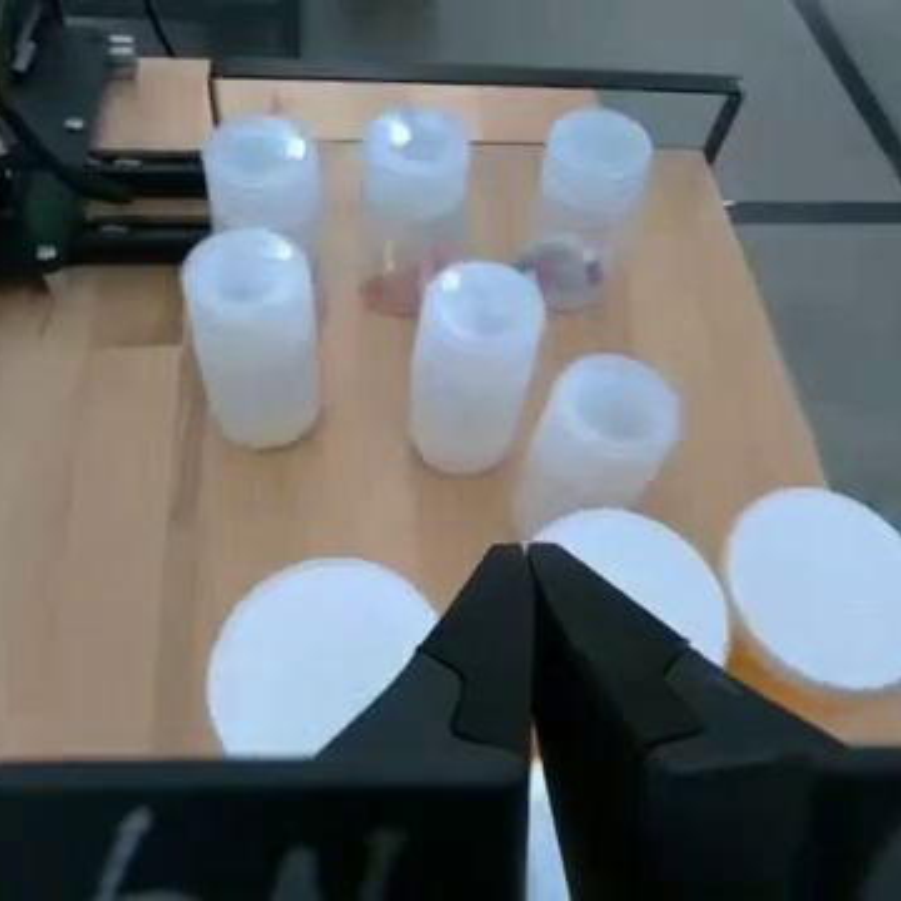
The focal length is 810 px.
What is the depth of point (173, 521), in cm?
38.9
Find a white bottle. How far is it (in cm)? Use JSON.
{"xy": [481, 316], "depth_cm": 21.0}
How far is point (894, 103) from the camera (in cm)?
187.9
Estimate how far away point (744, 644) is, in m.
0.169
